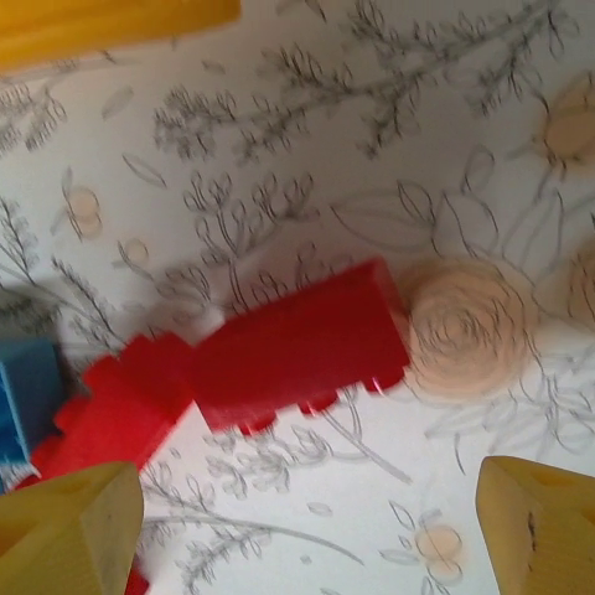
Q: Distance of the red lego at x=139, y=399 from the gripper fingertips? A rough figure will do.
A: about 5 centimetres
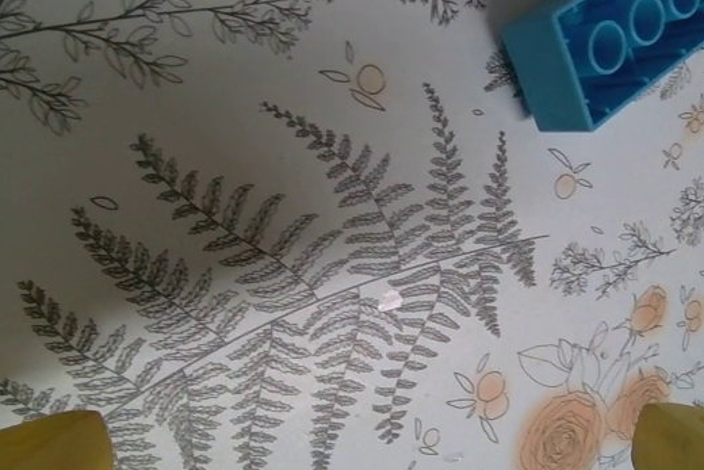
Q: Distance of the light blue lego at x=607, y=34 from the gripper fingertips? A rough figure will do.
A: about 11 centimetres
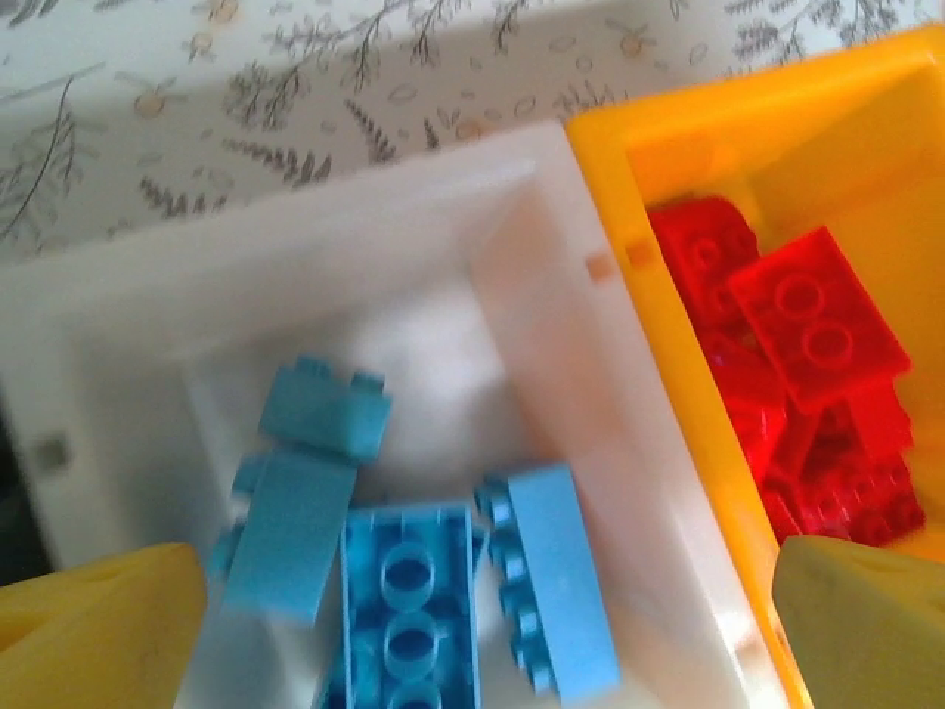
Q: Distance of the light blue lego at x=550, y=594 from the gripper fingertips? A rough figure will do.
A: about 8 centimetres
